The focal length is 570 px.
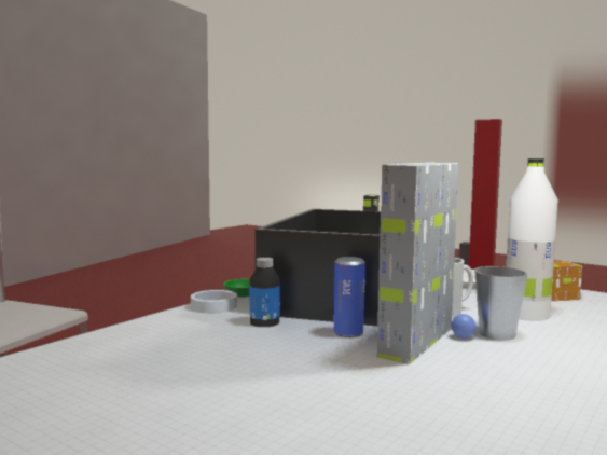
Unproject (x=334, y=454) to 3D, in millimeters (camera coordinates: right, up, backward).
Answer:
(34, -245, -619)

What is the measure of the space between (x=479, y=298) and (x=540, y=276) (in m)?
0.170

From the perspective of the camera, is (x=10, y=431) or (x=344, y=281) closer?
(x=10, y=431)

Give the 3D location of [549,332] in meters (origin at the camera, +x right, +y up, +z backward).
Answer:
(0.445, -0.191, -1.027)

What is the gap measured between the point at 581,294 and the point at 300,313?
0.670 metres

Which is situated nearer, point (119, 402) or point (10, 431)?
point (10, 431)

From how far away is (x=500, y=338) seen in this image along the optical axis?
98.4 centimetres

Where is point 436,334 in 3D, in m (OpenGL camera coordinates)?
(0.226, -0.183, -0.970)

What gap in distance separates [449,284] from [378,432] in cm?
40.7

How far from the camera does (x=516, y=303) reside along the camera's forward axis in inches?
38.29

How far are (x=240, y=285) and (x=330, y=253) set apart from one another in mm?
322

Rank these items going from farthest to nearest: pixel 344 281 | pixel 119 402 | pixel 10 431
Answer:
pixel 344 281 > pixel 119 402 > pixel 10 431

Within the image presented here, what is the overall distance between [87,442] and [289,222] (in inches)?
27.82

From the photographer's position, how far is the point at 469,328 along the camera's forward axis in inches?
38.30

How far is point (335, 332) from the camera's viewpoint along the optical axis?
3.303ft

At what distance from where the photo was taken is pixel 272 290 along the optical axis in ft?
3.441

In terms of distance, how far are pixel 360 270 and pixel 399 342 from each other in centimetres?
15.4

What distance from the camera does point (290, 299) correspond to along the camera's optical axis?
3.626ft

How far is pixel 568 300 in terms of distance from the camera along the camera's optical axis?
4.081 ft

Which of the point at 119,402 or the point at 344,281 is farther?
the point at 344,281

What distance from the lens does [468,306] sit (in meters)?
1.194

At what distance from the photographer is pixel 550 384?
80.1cm

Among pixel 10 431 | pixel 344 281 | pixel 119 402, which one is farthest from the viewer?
pixel 344 281
